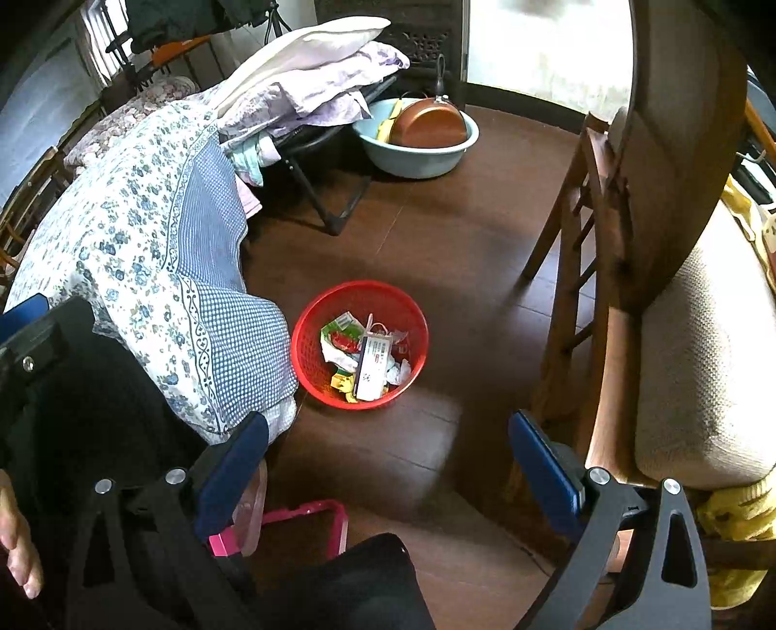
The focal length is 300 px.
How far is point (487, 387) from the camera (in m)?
0.57
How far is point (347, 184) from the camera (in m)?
0.87
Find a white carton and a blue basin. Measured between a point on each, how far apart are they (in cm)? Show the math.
White carton: at (372, 366), depth: about 47.1 cm
Blue basin: at (416, 165), depth: about 76.3 cm
Gap across the image: about 54.3 cm
Depth gap = 76.3 - 47.1 = 29.2 cm
Total distance = sqrt(gap across the image^2 + depth gap^2) = sqrt(54.3^2 + 29.2^2) = 61.7 cm
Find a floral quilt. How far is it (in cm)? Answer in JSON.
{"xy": [146, 233], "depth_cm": 25.1}
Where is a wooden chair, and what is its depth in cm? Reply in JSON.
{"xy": [610, 339], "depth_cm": 16.7}
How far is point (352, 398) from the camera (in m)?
0.49
